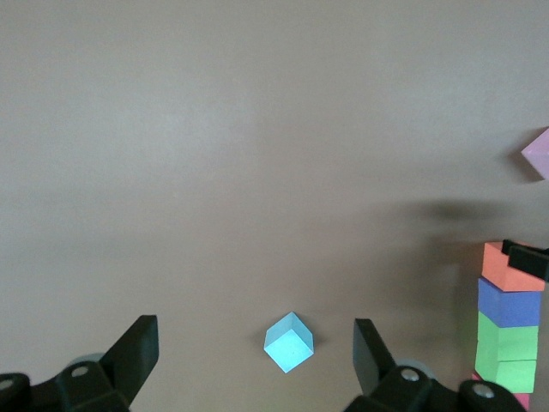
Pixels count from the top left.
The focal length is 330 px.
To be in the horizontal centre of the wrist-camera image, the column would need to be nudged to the left.
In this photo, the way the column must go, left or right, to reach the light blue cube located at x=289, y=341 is left.
